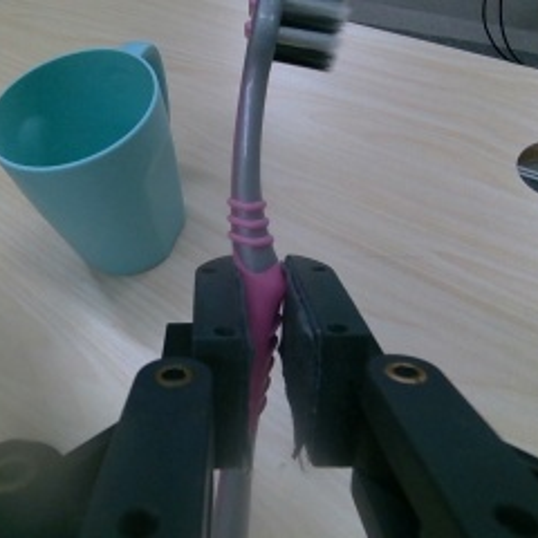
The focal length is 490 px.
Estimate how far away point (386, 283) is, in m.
0.27
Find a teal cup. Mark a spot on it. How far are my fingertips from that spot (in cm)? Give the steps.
Where the fingertips would meet: pixel (255, 296), depth ≈ 11.2 cm
Teal cup: pixel (79, 144), depth ≈ 29.2 cm
Ahead = object depth − fingertip depth = 29.2 − 11.2 = 18.0 cm
Right of the fingertips ≈ -9.1 cm
Down from the fingertips ≈ -8.1 cm
Total distance = √(ahead² + right² + down²) = √(18.0² + (-9.1)² + (-8.1)²) = 21.7 cm
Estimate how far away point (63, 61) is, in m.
0.26
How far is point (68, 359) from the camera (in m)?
0.27
